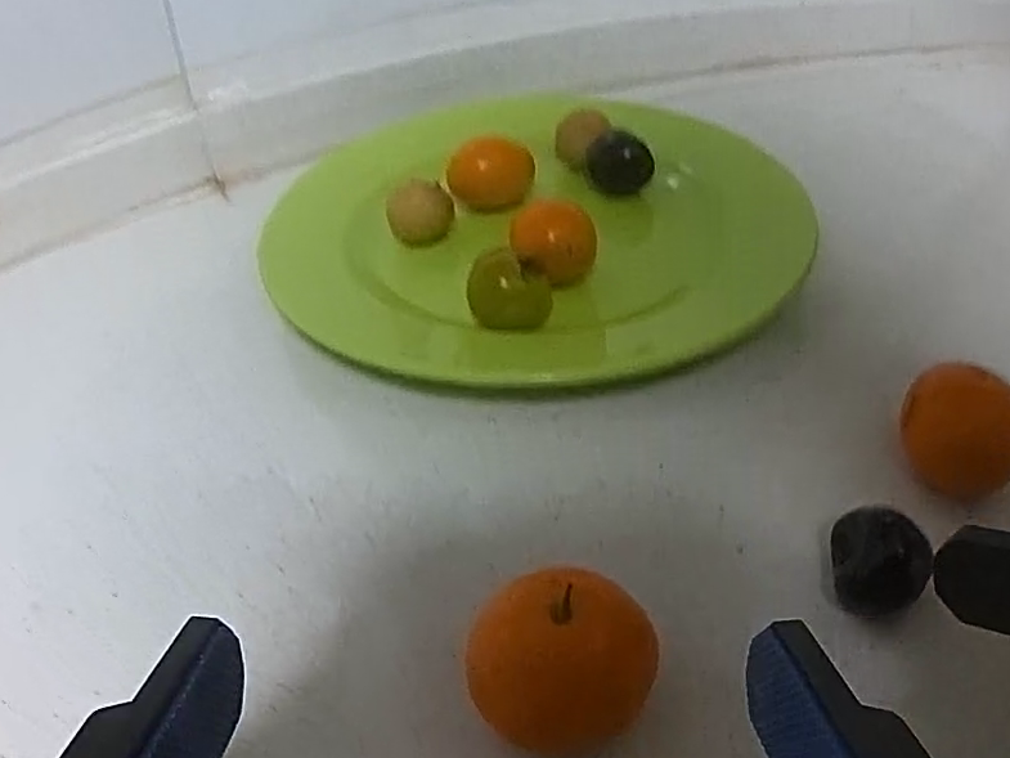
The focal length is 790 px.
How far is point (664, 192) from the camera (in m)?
0.33
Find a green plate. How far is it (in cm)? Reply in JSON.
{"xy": [713, 246], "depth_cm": 28.8}
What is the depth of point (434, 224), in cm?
30.2
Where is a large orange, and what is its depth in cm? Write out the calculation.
Location: (564, 653)
Edges: (474, 705), (646, 614)
Span in pixels = √((646 − 474)² + (705 − 614)²) = 195 px
Physical span ≈ 3.9 cm
Depth = focal length × physical span ÷ span in pixels = 790 × 3.9 ÷ 195 = 15.8 cm
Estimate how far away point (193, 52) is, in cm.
34.9
